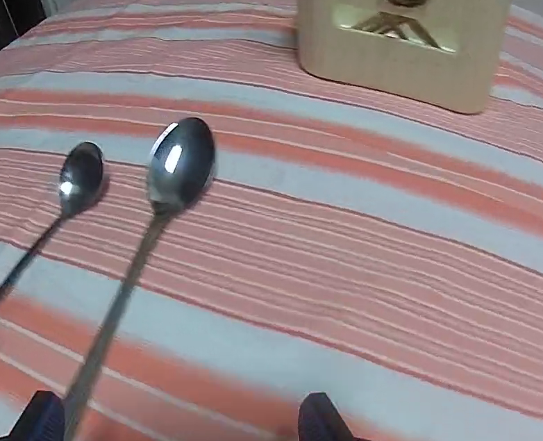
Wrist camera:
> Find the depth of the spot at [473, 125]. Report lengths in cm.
Approximately 29.4 cm
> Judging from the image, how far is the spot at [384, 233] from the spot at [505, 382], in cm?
Approximately 9.8 cm
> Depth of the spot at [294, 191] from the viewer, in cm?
Approximately 24.1 cm
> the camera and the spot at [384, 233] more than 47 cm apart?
Nope
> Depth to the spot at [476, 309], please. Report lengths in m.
Approximately 0.190 m
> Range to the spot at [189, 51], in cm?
Approximately 36.7 cm
